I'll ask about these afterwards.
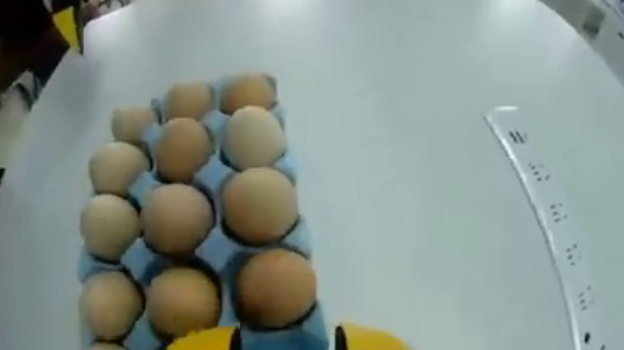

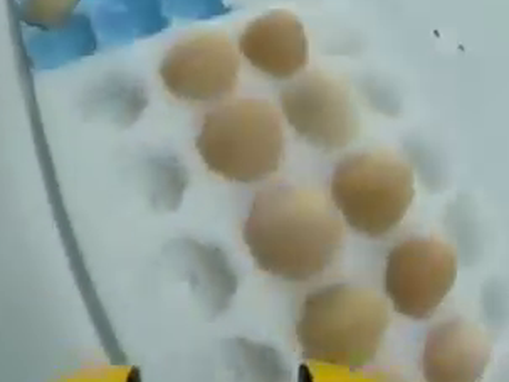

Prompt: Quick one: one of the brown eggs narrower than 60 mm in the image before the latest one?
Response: yep

